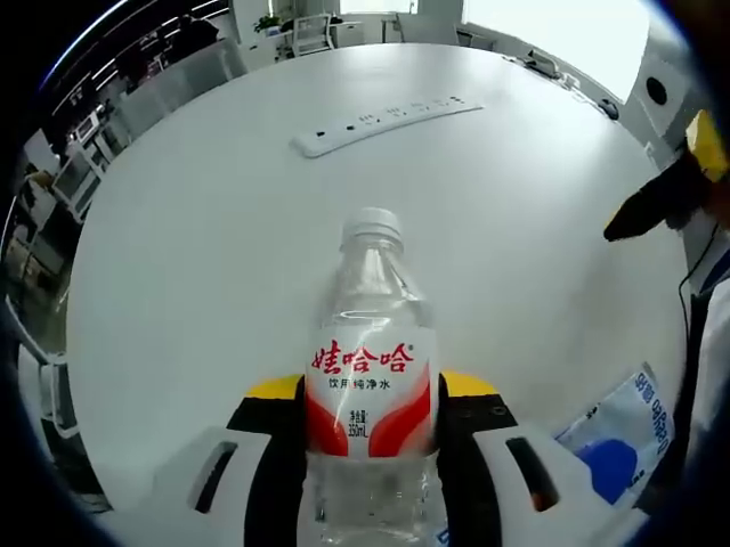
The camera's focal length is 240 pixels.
(1) Find the distance between the white power strip at column 387, row 119 and the camera.
(a) 449 mm (b) 245 mm
Solution: b
(2) What is the true 3D distance from the white power strip at column 387, row 119 to the point at column 456, row 84?
(a) 604 mm (b) 152 mm (c) 382 mm (d) 241 mm
Solution: d
(3) Please identify which of the point at column 536, row 205 and the point at column 467, row 260 is nearest the camera.
(a) the point at column 536, row 205 (b) the point at column 467, row 260
Solution: b
(4) Judging by depth only, is the point at column 451, row 311 nearer to the viewer than the point at column 177, row 206?
(a) No (b) Yes
Solution: b
(5) how far the point at column 451, row 311 from the point at column 177, row 206
(a) 275 mm (b) 445 mm (c) 170 mm (d) 719 mm
Solution: a
(6) From the camera's point of view, how much farther is the point at column 456, row 84 than the point at column 400, row 169?
(a) 136 mm (b) 213 mm
Solution: a
